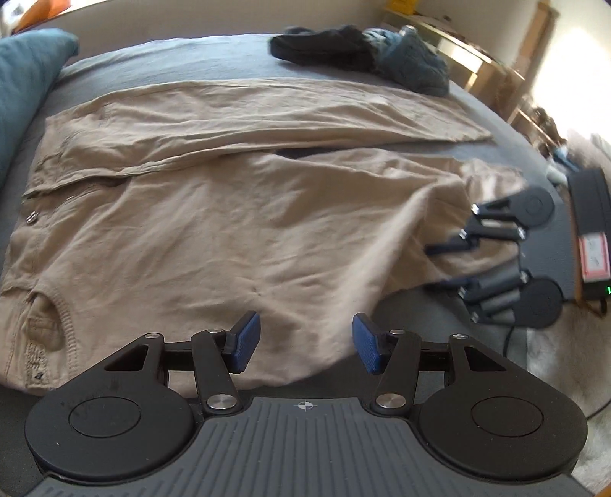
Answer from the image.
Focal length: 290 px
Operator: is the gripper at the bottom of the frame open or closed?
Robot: Open
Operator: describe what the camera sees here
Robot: A black gripper with blue fingertips faces a beige garment spread on a grey bed, with another dark gripper at the right and some dark clothing at the far end.
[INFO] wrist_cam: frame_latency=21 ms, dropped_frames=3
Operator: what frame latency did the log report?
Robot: 21 ms
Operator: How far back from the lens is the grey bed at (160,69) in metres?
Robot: 0.42 meters
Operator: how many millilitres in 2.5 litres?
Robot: 2500 ml
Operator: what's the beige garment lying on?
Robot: It's lying on a grey bed.
